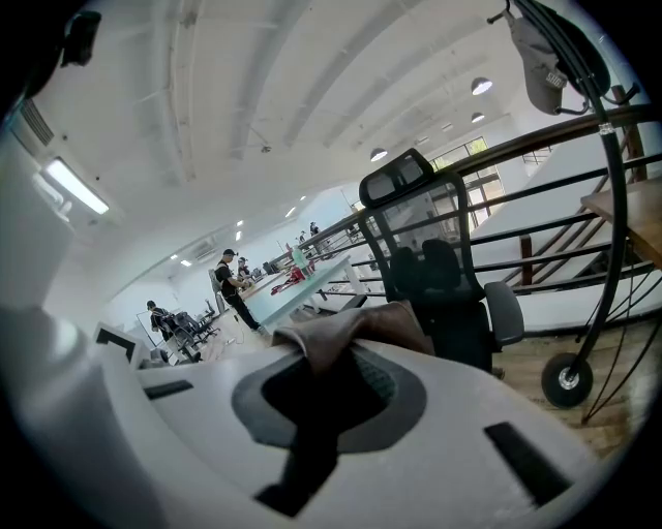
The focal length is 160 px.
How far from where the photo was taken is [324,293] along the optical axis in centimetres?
214.4

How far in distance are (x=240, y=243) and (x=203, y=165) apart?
2.816 meters

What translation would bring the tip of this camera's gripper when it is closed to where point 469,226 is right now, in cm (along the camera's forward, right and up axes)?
(33.7, 50.4, 17.4)

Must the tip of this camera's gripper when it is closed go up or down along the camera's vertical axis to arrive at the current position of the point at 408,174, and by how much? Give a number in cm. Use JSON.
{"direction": "up", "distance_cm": 40.1}

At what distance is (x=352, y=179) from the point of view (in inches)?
179.40

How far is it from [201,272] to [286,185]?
4.206m

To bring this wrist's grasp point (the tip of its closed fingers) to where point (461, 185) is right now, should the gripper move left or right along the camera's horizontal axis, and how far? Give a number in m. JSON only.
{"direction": "right", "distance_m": 0.468}

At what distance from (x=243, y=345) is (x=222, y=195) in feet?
9.641

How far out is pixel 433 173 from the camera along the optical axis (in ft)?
1.551

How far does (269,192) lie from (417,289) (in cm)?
361.4

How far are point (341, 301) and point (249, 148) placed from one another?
11.741 ft

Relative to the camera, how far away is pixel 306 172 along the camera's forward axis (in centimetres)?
371.3

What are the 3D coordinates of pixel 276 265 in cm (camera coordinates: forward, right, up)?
(316.5, -114.5, -9.8)

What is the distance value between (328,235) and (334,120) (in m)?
3.455

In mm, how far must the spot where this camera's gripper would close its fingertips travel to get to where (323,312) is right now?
2103

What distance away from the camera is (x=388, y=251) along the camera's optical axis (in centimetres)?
71.0

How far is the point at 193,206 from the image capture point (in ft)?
7.767

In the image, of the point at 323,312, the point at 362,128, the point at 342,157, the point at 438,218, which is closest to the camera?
the point at 438,218

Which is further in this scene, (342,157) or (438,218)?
(342,157)

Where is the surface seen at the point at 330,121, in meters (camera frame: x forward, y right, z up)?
(2.929, -0.012, 3.273)

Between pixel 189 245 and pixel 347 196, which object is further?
pixel 347 196

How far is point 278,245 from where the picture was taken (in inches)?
201.01

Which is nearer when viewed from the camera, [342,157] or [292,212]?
[342,157]

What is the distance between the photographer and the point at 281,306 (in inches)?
33.46

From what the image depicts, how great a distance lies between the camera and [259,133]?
7.850 feet

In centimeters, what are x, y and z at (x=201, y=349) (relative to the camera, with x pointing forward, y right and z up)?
(308.3, -346.5, -239.3)

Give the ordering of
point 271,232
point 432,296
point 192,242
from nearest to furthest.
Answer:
point 432,296, point 192,242, point 271,232
